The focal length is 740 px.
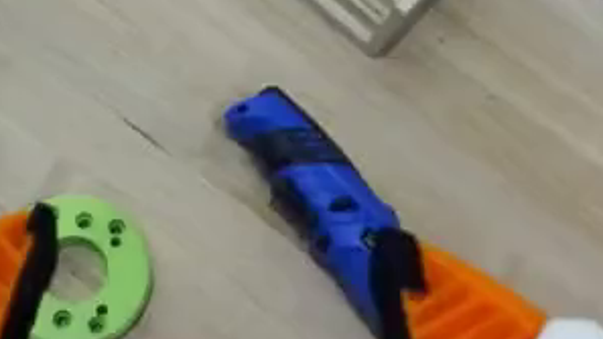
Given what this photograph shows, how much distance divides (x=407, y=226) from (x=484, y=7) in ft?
0.62

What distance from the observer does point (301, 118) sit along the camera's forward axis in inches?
17.96

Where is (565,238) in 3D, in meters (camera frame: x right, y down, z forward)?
(0.173, 0.047, 0.521)

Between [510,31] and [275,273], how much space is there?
0.859ft

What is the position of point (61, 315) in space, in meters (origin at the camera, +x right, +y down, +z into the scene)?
(-0.131, 0.080, 0.391)

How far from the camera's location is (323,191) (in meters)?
0.44

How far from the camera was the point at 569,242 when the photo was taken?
52.1 centimetres

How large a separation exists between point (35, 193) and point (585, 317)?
35.7cm

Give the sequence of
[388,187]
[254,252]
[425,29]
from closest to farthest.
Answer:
[254,252] → [388,187] → [425,29]

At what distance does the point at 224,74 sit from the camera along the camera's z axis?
0.49m

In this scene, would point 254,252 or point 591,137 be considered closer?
point 254,252

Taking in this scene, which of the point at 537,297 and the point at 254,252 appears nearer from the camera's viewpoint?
the point at 254,252

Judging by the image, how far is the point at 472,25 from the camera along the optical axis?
56.5 cm

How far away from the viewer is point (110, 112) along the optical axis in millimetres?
460

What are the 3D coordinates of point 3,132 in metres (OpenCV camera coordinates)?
(-0.181, -0.023, 0.434)

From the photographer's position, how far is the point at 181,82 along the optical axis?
0.48 m

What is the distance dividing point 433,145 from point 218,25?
0.545 feet

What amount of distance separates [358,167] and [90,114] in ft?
0.58

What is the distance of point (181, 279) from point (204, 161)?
7.8cm

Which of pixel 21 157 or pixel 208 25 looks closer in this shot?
pixel 21 157

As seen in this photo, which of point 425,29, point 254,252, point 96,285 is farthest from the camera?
point 425,29

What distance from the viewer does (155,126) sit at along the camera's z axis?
46.5cm

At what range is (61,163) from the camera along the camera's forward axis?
438mm
